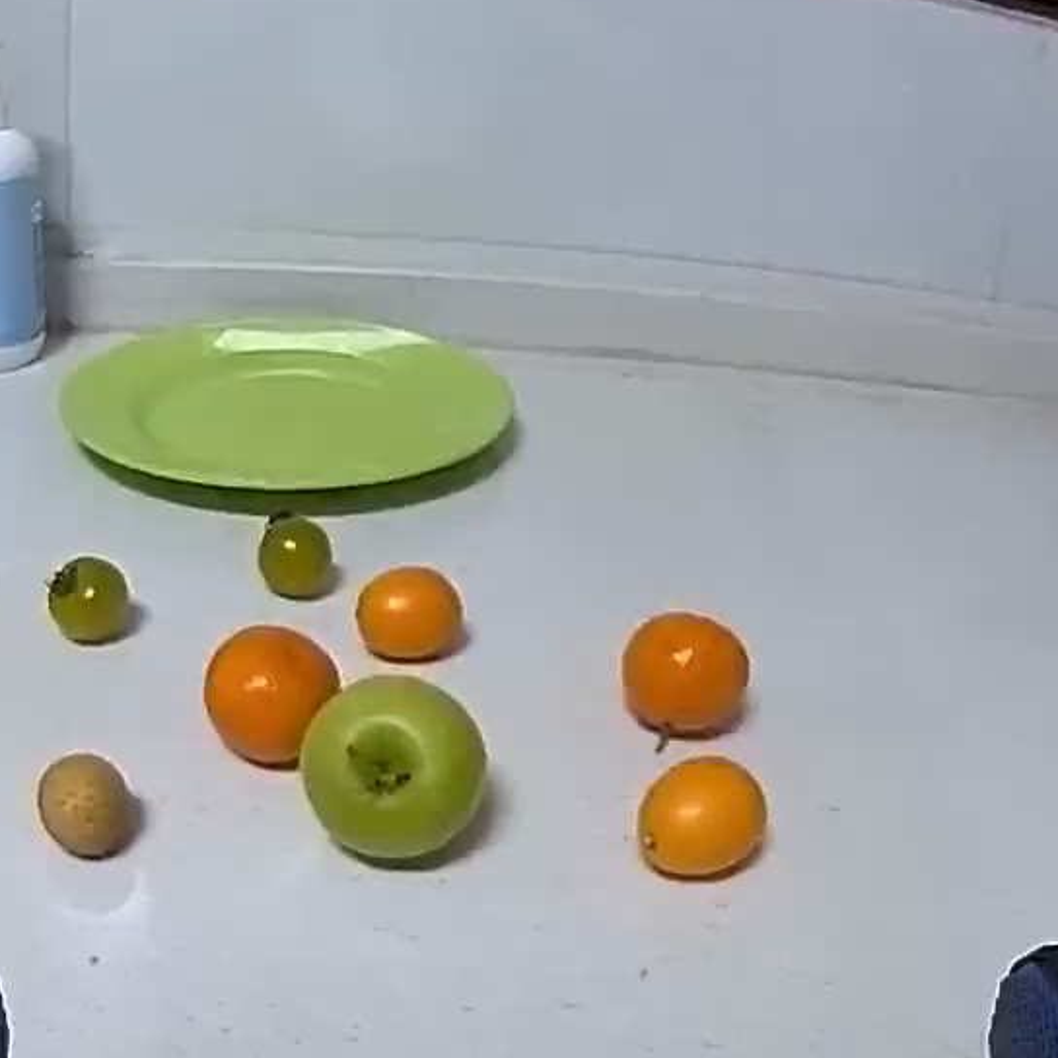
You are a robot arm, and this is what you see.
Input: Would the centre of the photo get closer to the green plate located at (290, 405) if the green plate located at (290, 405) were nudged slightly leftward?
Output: No
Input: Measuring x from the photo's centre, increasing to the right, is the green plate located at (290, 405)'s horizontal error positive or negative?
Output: Negative
